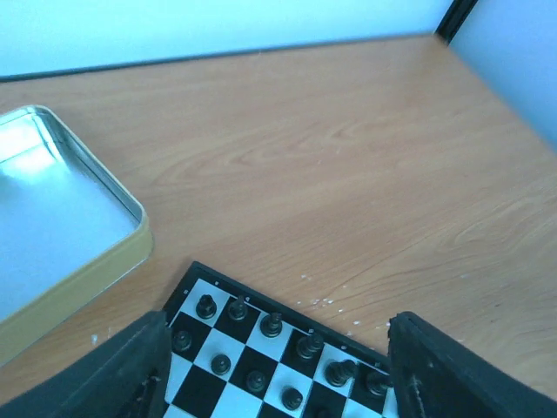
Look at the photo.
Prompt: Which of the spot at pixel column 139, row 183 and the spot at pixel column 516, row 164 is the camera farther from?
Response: The spot at pixel column 516, row 164.

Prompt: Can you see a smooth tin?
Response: Yes.

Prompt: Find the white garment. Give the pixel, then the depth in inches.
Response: Not in frame.

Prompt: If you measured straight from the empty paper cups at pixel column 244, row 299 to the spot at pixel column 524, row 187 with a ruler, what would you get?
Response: No empty paper cups visible.

